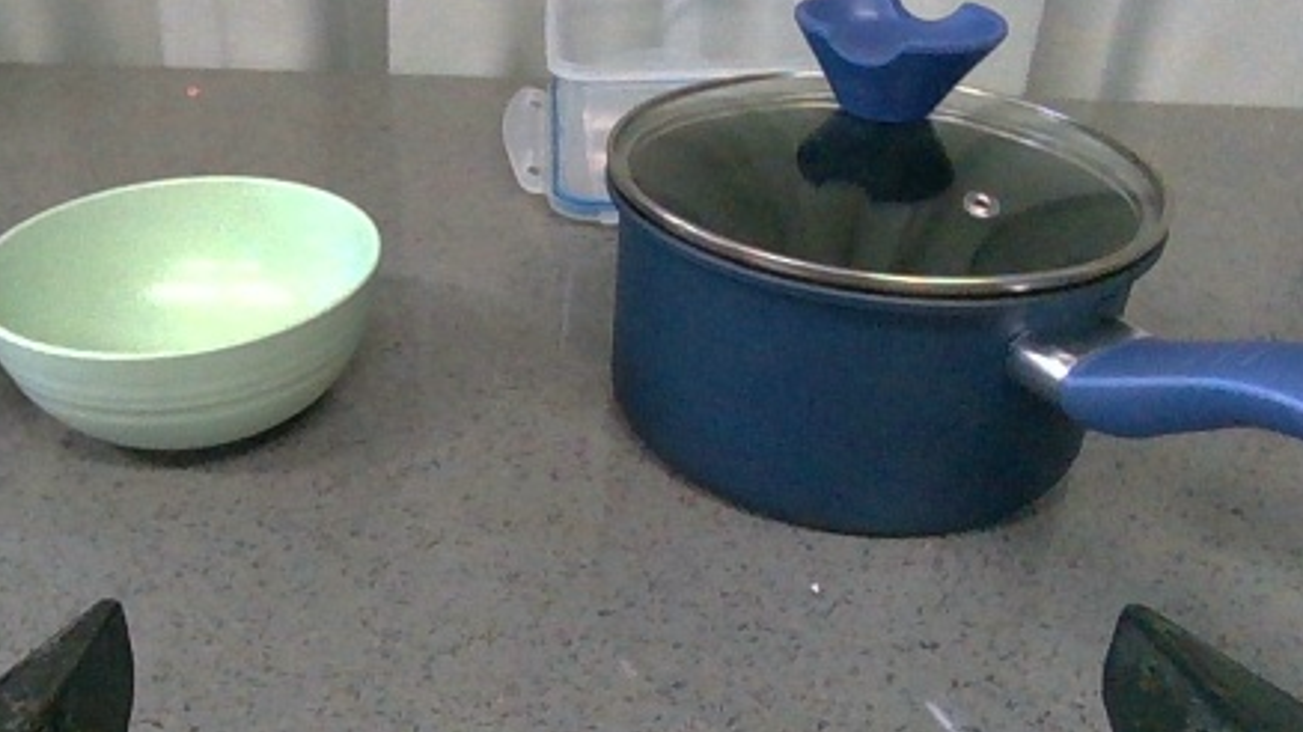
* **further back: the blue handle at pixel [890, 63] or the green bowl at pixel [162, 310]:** green bowl
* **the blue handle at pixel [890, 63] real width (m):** 0.047
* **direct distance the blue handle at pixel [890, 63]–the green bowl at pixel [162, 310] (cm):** 26.5
